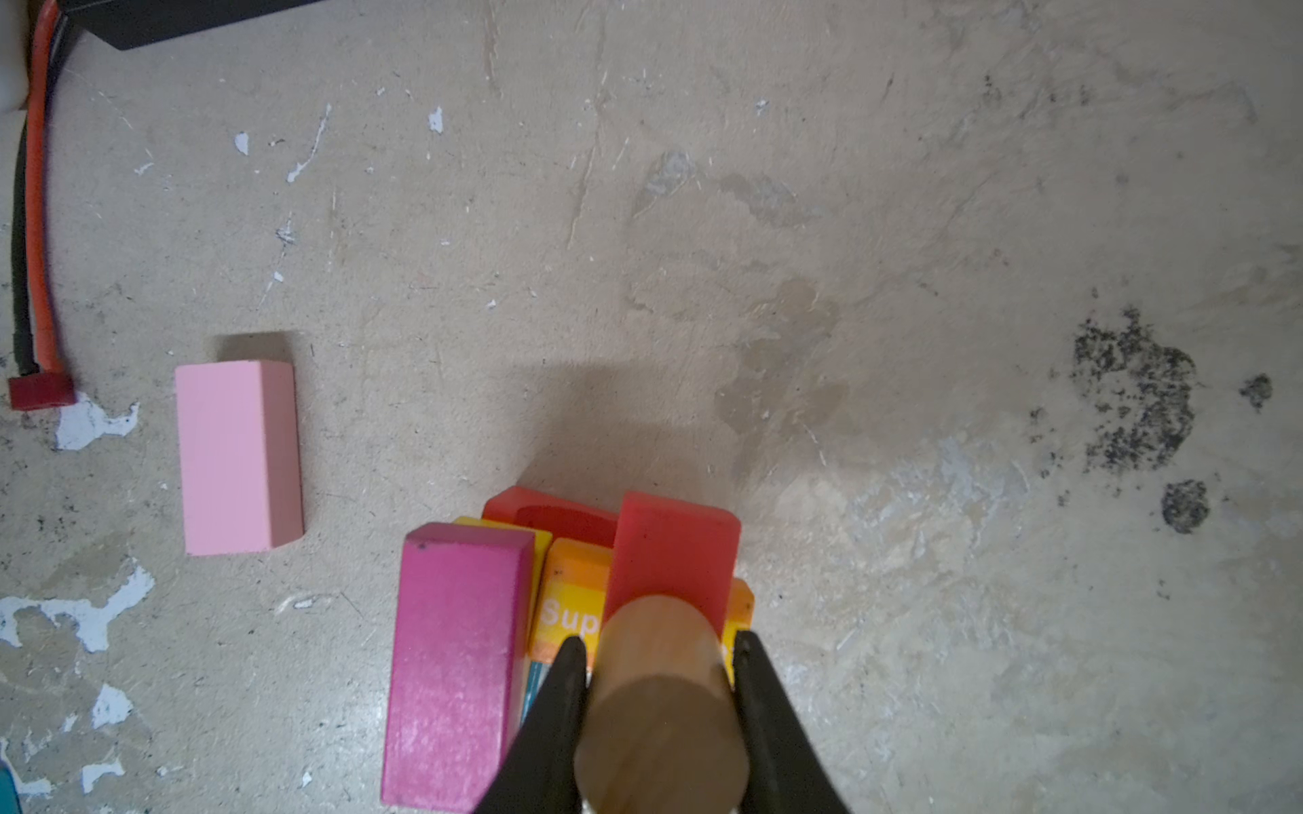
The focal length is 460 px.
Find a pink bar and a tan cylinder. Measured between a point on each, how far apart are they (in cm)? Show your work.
Pink bar: at (237, 422), depth ≈ 15.3 cm
Tan cylinder: at (662, 750), depth ≈ 7.0 cm
Offset in the image plane ≈ 14.7 cm
Depth offset = 15.3 - 7.0 = 8.3 cm
Total distance = √(offset in the image plane² + depth offset²) = √(14.7² + 8.3²) = 16.9 cm
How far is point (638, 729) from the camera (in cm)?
7.2
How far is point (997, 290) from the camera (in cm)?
17.0
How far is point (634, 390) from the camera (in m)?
0.17
